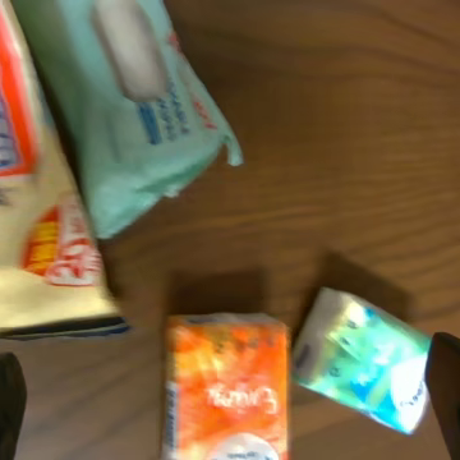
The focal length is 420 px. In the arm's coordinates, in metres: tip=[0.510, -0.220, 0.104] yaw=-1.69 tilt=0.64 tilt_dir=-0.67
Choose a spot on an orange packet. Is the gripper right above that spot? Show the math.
Orange packet: pixel (226, 382)
Where the gripper would land: (129, 323)
Error right in the image ≈ 0.039 m
Error up in the image ≈ -0.025 m
Image right, in the arm's axes = (cos(yaw), sin(yaw)) = (cos(-1.69), sin(-1.69)) = (-0.119, -0.993)
Image up, in the arm's axes = (-sin(yaw), cos(yaw)) = (0.993, -0.119)
Move = error right × image right + error up × image up = 0.039 × (-0.119, -0.993) + (-0.025) × (0.993, -0.119) = (-0.029, -0.036) m
New position = tip + move = (0.510, -0.220) + (-0.029, -0.036) = (0.481, -0.256) m
Distance to move = √((-0.029)² + (-0.036)²) = 0.046 m
Lined up (within 0.02 m)? 0.046 ≥ 0.02, so no
